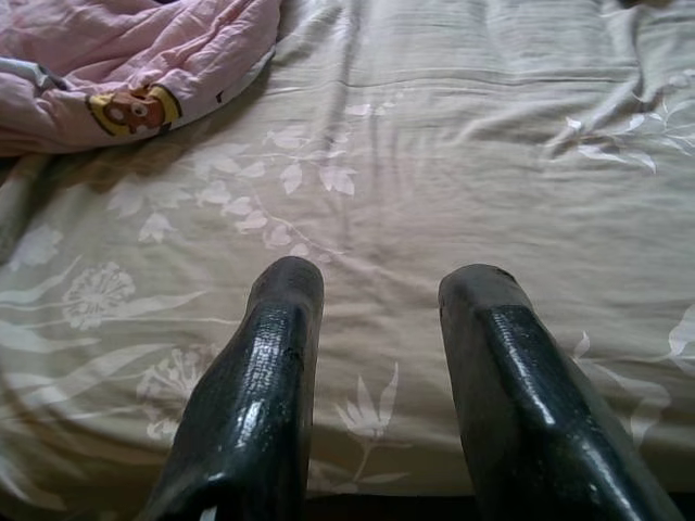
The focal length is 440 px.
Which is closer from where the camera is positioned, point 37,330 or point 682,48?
point 37,330

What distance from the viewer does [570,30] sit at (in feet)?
1.671

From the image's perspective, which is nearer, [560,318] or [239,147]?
[560,318]

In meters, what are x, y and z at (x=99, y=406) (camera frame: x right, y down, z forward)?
(-0.179, 0.106, 0.314)

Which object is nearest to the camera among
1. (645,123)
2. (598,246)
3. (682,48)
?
(598,246)

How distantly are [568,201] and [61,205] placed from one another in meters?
0.457

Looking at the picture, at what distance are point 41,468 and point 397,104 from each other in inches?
17.31

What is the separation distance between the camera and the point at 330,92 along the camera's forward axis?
0.465 metres

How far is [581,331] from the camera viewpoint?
0.322 meters

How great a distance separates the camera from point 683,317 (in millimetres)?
323

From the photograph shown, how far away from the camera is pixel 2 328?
0.339 m

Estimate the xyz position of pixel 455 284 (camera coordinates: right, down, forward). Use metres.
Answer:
(0.023, 0.005, 0.091)

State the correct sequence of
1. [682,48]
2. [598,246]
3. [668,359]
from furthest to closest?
[682,48] → [598,246] → [668,359]

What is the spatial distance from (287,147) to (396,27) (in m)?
0.226

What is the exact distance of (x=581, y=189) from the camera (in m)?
0.390

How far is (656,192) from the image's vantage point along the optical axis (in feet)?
1.260

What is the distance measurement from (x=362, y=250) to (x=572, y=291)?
0.557 feet

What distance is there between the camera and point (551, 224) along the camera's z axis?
14.67 inches

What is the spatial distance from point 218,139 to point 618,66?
17.32 inches

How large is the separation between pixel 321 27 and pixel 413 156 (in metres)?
0.221

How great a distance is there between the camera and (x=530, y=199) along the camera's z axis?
0.387 m

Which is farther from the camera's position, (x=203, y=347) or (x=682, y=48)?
(x=682, y=48)

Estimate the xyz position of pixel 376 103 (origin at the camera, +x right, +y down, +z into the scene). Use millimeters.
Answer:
(31, -164, 457)
